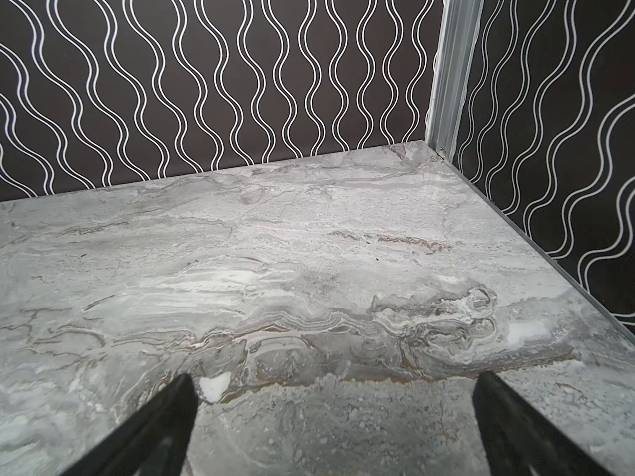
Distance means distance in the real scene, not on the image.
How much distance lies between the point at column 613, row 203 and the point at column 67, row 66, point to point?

I get 62.7 cm.

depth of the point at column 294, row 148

It's roughly 47.9 cm from the lens.

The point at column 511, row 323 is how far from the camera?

That's 21.2 cm.

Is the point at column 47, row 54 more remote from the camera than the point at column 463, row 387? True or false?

true

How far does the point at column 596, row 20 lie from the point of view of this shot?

Looks like 22.1 cm.

